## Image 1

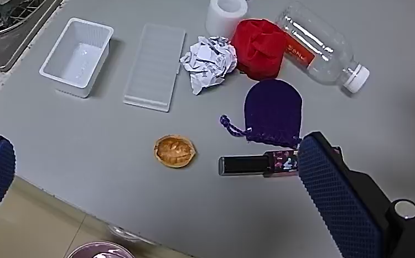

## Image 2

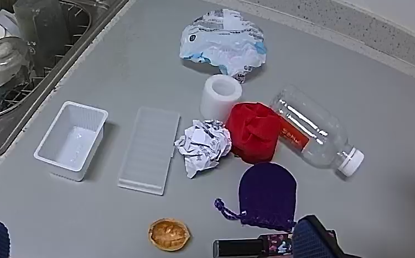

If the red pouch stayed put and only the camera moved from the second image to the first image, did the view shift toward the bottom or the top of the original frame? The bottom.
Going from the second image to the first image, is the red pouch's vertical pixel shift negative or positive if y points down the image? Negative.
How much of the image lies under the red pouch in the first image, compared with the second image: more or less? More.
